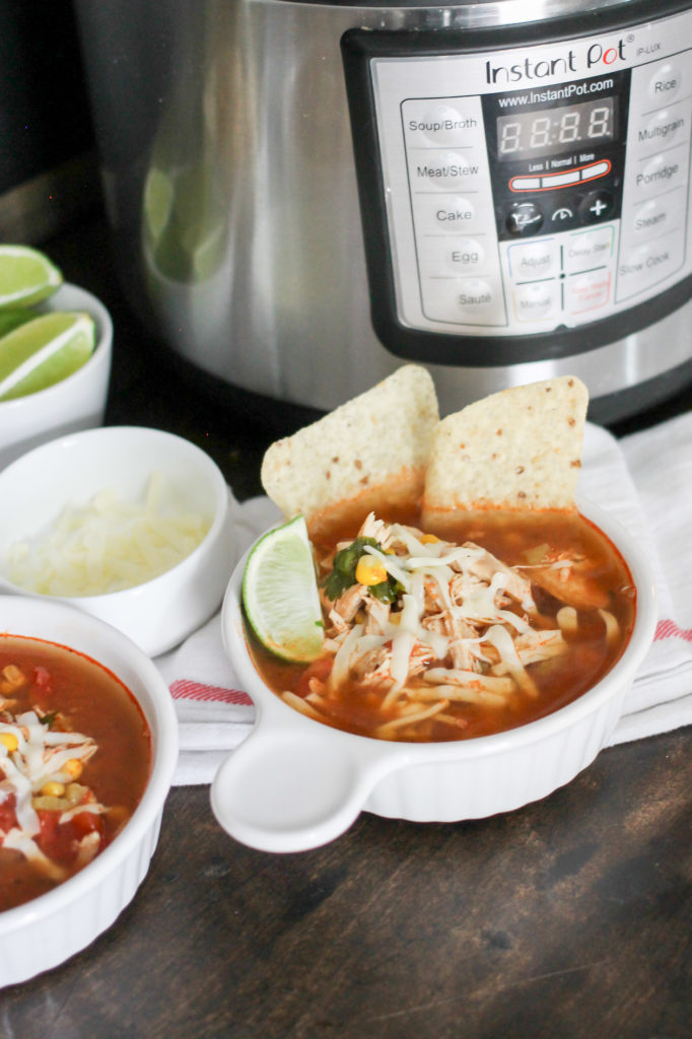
Query: Among the chicken tortilla soup at column 459, row 625 and the tortilla chip at column 356, row 455, which one is larger lengthwise?
Result: the chicken tortilla soup
Query: How wide is the white ceramic bowl with handle at column 407, row 777, so I know how far to open the claw (metres)?
Result: 0.145m
Query: Please estimate the real-world length of the lime slice at column 285, row 594, taking its longest visible dimension. In metres, please.
Result: 0.049m
